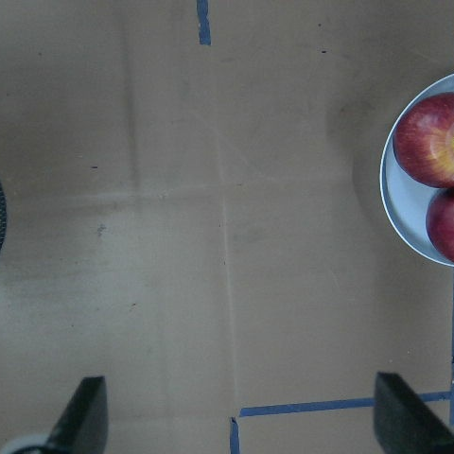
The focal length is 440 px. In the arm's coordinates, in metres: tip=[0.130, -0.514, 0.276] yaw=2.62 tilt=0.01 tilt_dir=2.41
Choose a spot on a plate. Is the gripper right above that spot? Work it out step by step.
Plate: pixel (406, 198)
Where the gripper would land: (216, 257)
Offset right in the picture ~ 0.182 m
Offset up in the picture ~ 0.055 m
Picture right, in the arm's axes = (cos(yaw), sin(yaw)) = (cos(2.62), sin(2.62)) = (-0.867, 0.498)
Picture up, in the arm's axes = (-sin(yaw), cos(yaw)) = (-0.498, -0.867)
Move = offset right * picture right + offset up * picture up = 0.182 * (-0.867, 0.498) + 0.055 * (-0.498, -0.867) = (-0.185, 0.043) m
Goal = tip + move = (0.130, -0.514) + (-0.185, 0.043) = (-0.055, -0.471) m
Length of the move = sqrt((-0.185)**2 + 0.043**2) = 0.190 m
Lined up (within 0.02 m)? 0.190 >= 0.02, so no
